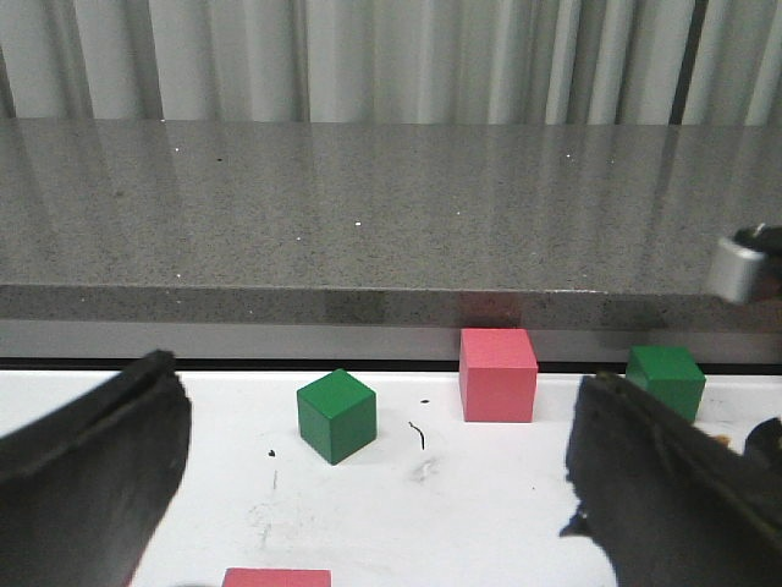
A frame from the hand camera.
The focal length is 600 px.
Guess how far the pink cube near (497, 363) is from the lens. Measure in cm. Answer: 51 cm.
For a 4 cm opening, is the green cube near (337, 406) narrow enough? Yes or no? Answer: No.
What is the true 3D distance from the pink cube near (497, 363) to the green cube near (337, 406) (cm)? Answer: 14 cm.
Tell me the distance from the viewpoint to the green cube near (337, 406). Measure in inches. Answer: 19 in.
